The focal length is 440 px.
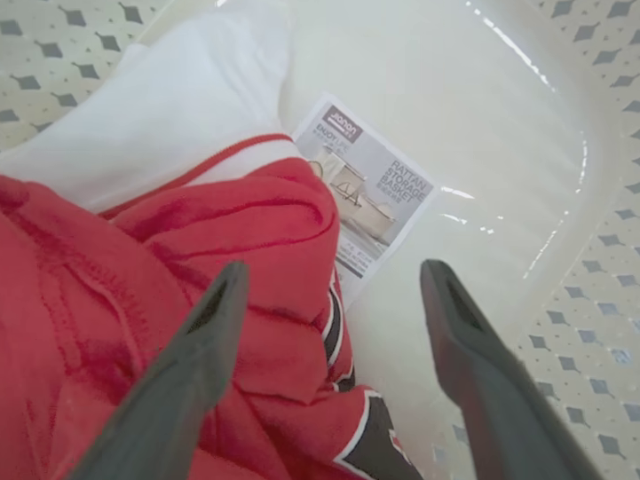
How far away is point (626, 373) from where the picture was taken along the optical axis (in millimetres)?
155

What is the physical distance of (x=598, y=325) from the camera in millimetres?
170

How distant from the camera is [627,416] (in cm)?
15.0

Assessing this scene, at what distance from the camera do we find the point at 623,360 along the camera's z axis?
15.8 centimetres

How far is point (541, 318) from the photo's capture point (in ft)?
0.623

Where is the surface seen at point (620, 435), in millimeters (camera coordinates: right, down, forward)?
(106, 69, 149)

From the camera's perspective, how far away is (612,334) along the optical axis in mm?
164

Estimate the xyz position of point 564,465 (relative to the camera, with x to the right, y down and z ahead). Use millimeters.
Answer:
(37, 34, 64)

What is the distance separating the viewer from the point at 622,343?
16.0 cm

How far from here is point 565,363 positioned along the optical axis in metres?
0.177

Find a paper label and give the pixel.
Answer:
(374, 181)
